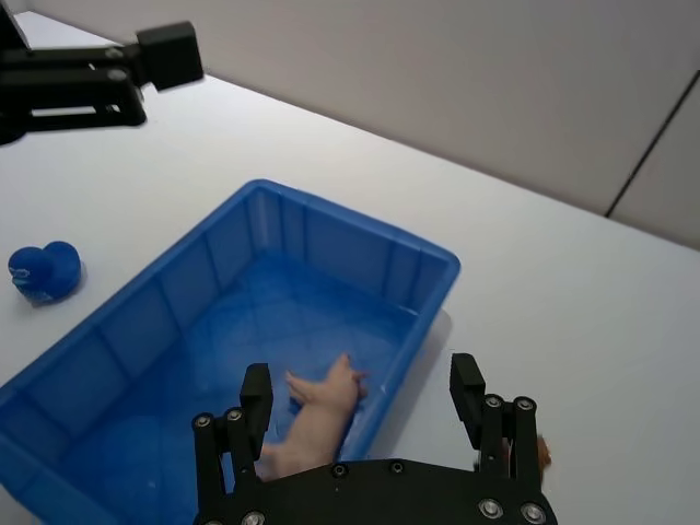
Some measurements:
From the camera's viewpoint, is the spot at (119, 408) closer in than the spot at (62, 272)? yes
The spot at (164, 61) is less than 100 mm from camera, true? no
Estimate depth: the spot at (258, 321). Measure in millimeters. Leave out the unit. 336
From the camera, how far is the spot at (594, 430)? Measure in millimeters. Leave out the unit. 294
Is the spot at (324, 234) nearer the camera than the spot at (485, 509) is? no
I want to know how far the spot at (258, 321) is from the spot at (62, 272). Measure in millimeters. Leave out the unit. 164
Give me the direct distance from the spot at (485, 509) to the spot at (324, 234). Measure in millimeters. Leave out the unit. 258
